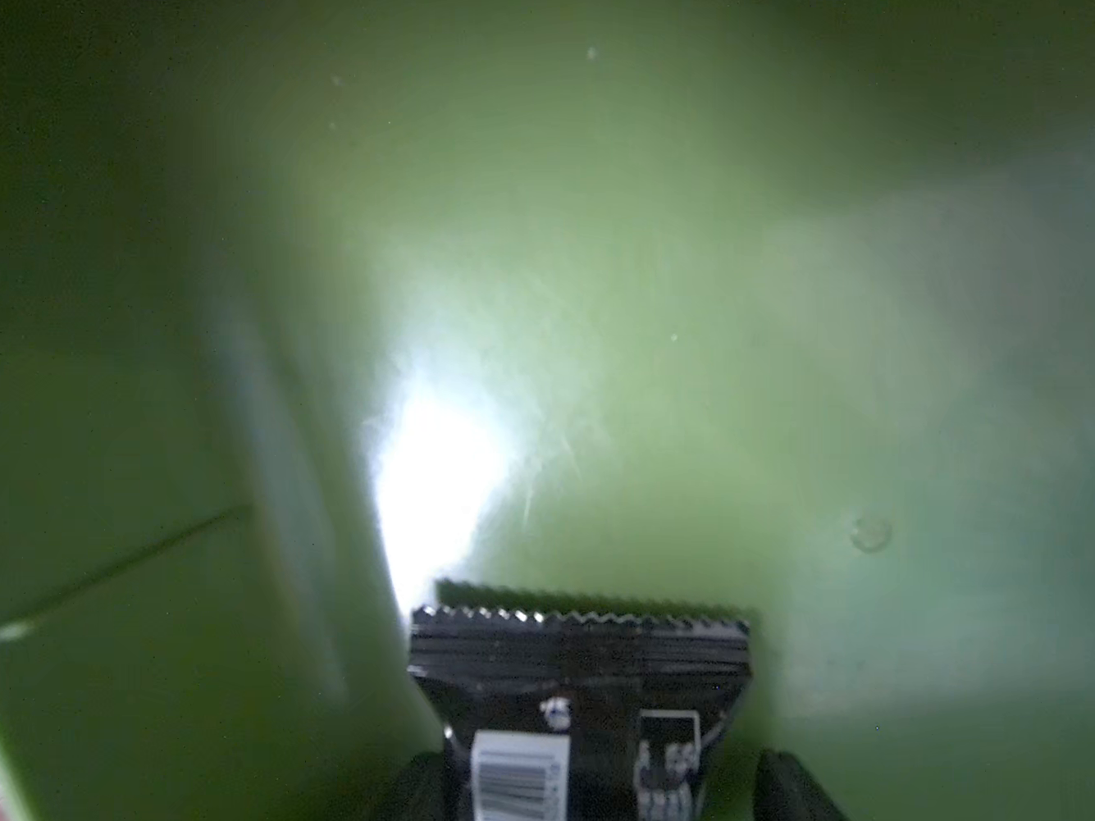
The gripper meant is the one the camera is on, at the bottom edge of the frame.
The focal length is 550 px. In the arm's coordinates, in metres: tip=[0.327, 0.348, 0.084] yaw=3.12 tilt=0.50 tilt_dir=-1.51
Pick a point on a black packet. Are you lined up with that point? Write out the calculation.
Black packet: pixel (574, 790)
Going straight down, the gripper lands at: (602, 781)
Gap right in the image ≈ -0.003 m
Gap up in the image ≈ 0.005 m
Image right, in the arm's axes = (cos(yaw), sin(yaw)) = (cos(3.12), sin(3.12)) = (-1.000, 0.022)
Image up, in the arm's axes = (-sin(yaw), cos(yaw)) = (-0.022, -1.000)
Move = gap right × image right + gap up × image up = -0.003 × (-1.000, 0.022) + 0.005 × (-0.022, -1.000) = (0.003, -0.005) m
Goal = tip + move = (0.327, 0.348) + (0.003, -0.005) = (0.330, 0.343) m
Length of the move = √(0.003² + (-0.005)²) = 0.006 m
Lined up (within 0.02 m)? 0.006 < 0.02, so yes
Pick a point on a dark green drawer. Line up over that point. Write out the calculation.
Dark green drawer: pixel (933, 405)
Going straight down, the gripper lands at: (602, 781)
Gap right in the image ≈ 0.051 m
Gap up in the image ≈ 0.059 m
Image right, in the arm's axes = (cos(yaw), sin(yaw)) = (cos(3.12), sin(3.12)) = (-1.000, 0.022)
Image up, in the arm's axes = (-sin(yaw), cos(yaw)) = (-0.022, -1.000)
Move = gap right × image right + gap up × image up = 0.051 × (-1.000, 0.022) + 0.059 × (-0.022, -1.000) = (-0.052, -0.058) m
Goal = tip + move = (0.327, 0.348) + (-0.052, -0.058) = (0.275, 0.290) m
Length of the move = √((-0.052)² + (-0.058)²) = 0.078 m
Lined up before moving (within 0.02 m)? 0.078 ≥ 0.02, so no
